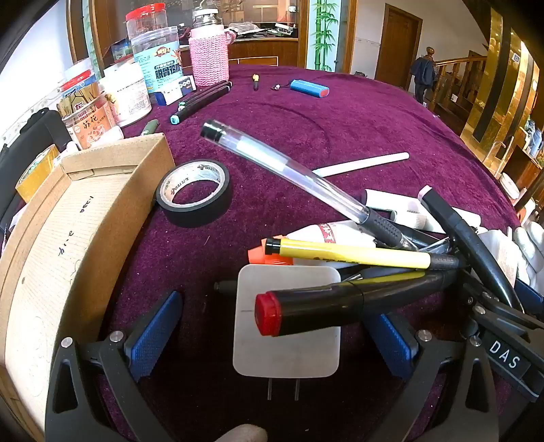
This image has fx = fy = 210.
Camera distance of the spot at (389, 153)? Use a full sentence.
The photo places the spot at (389, 153) at a depth of 20.3 centimetres.
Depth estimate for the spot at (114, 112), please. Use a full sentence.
The photo places the spot at (114, 112) at a depth of 23.8 centimetres.
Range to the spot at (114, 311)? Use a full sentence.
The camera is separated from the spot at (114, 311) by 10.2 centimetres.
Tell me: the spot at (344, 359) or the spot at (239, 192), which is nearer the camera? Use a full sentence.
In the depth comparison of the spot at (344, 359) and the spot at (239, 192), the closer one is the spot at (344, 359).
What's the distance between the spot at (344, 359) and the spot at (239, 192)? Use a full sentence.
From the spot at (344, 359) to the spot at (239, 192) it is 13.6 centimetres.
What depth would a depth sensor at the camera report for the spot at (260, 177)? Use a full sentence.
In camera coordinates, the spot at (260, 177) has a depth of 17.2 centimetres.
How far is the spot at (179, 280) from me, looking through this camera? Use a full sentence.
Measured from the camera, the spot at (179, 280) is 11.8 centimetres away.
